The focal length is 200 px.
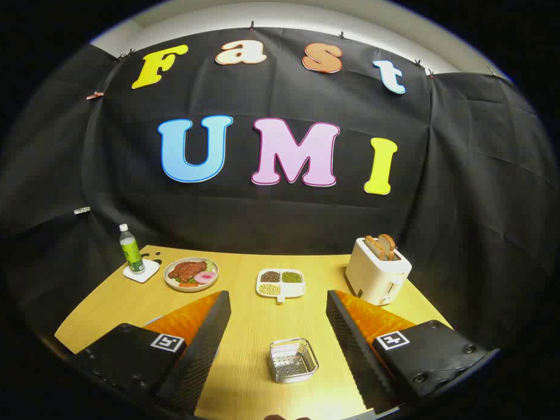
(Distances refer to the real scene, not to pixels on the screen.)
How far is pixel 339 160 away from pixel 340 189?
14.6 centimetres

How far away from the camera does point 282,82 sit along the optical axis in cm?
69.4

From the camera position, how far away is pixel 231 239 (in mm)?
865

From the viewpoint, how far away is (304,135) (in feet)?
2.505

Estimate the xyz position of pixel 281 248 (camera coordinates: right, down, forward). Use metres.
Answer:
(0.008, 0.204, 0.890)

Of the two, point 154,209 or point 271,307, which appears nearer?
point 271,307

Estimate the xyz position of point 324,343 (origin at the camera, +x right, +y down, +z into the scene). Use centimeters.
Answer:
(10.4, 35.6, 34.8)

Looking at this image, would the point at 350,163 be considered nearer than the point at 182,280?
No

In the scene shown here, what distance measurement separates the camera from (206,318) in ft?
0.316

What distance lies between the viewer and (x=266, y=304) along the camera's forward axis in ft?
1.665

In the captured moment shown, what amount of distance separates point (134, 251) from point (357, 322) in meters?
0.747

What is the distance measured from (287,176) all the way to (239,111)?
38.4cm

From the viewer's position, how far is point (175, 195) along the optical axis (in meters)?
0.793

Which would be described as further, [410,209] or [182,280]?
[410,209]

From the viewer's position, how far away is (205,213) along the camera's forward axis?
0.825m

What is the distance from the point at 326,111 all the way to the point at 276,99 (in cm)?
22.0

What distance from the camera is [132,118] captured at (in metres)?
0.671
